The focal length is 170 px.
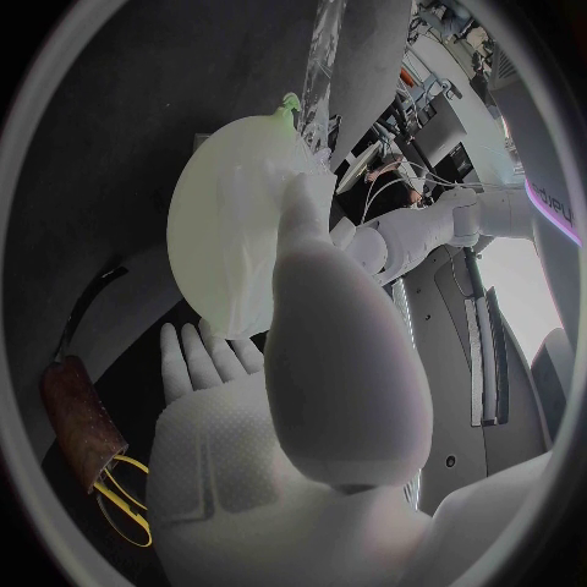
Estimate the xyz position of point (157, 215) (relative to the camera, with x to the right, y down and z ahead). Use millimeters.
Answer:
(-138, -65, 132)

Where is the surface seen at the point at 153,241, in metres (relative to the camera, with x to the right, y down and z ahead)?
(-0.157, -0.048, 0.149)

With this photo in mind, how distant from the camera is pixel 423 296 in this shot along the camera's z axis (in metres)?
1.79

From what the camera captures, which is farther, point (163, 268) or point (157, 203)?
point (163, 268)

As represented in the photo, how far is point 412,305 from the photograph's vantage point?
1.93 m

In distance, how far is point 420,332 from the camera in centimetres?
156.1

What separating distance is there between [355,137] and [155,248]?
615 mm

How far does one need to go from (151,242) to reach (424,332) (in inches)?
87.55

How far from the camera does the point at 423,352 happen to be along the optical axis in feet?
4.45

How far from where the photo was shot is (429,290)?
1.73 m

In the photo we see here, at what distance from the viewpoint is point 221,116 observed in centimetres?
11.5

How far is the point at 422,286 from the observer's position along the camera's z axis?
191.0 cm

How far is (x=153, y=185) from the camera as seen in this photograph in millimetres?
107

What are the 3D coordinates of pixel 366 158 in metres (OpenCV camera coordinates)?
(0.658, -0.918, 1.130)

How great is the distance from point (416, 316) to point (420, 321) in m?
0.11

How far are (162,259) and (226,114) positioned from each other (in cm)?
16.5

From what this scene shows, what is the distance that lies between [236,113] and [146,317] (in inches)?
11.25

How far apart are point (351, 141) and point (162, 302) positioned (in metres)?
0.65

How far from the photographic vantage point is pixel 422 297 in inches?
71.25
